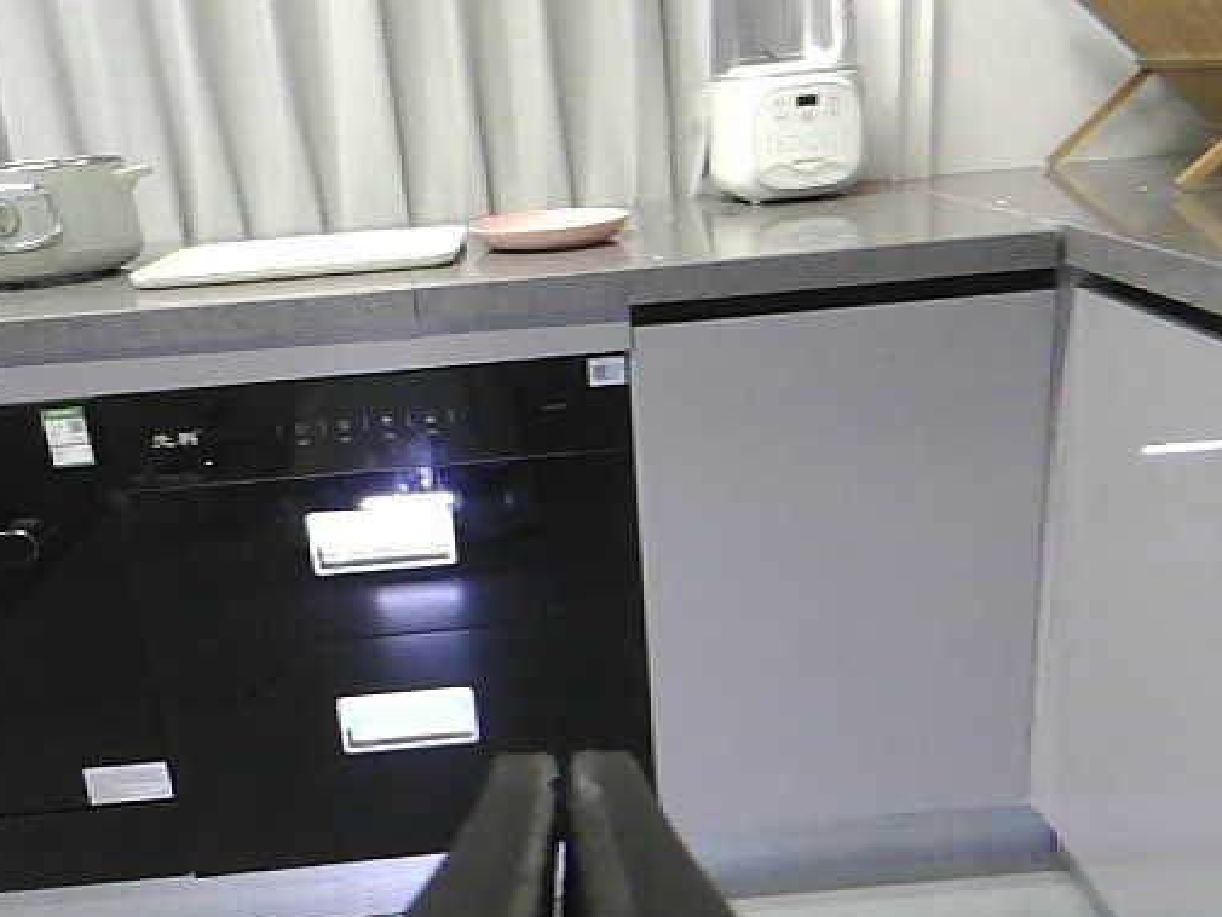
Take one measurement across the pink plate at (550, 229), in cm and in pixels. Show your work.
Real span ≈ 17.3 cm
Edges: (478, 235), (623, 223)
Span in the image = √((623 - 478)² + (235 - 223)²) = 145 px
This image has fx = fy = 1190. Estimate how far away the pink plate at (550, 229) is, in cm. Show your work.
Depth = focal length · real span / span in the image = 1190 · 17.3 / 145 = 142.0 cm
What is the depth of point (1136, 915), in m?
1.27
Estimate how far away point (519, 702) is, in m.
1.47
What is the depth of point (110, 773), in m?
1.48
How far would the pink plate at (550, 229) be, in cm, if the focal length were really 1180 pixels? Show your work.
Depth = focal length · real span / span in the image = 1180 · 17.3 / 145 = 140.8 cm
